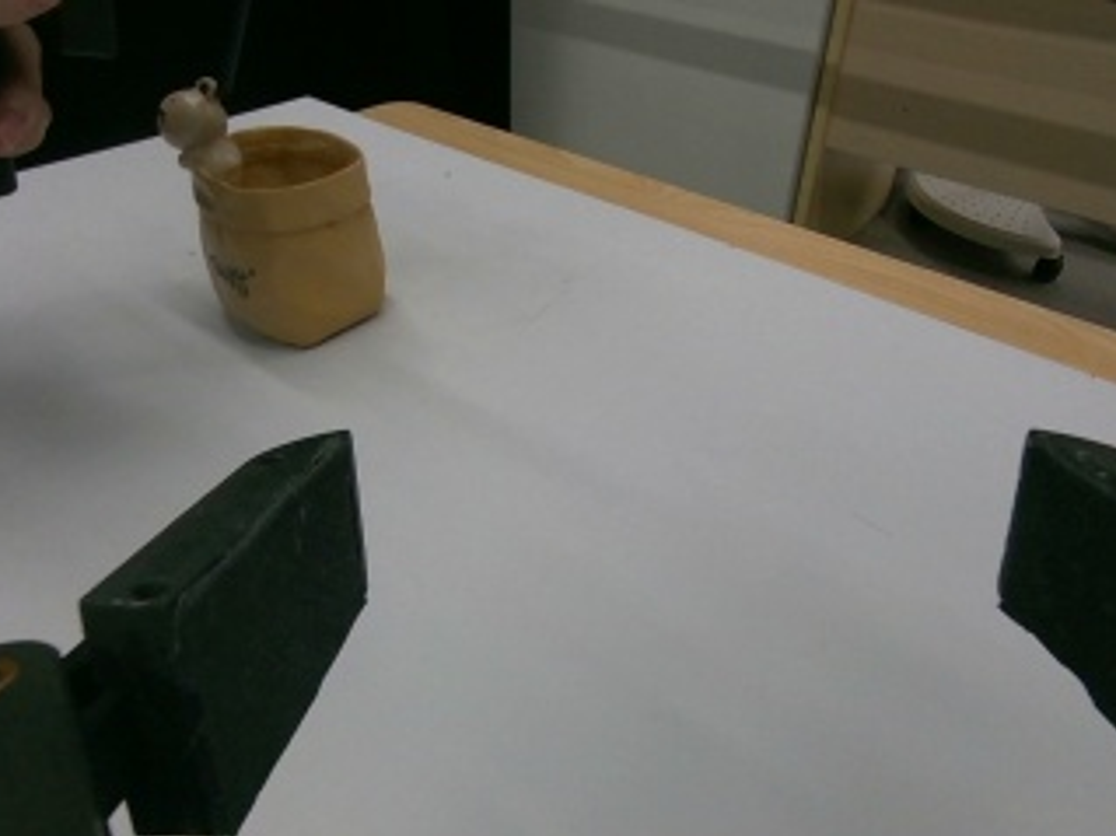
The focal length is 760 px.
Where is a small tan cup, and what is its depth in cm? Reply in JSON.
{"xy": [288, 229], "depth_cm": 31.4}
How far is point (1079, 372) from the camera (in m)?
0.37
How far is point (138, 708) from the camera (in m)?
0.06
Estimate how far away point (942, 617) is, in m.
0.25
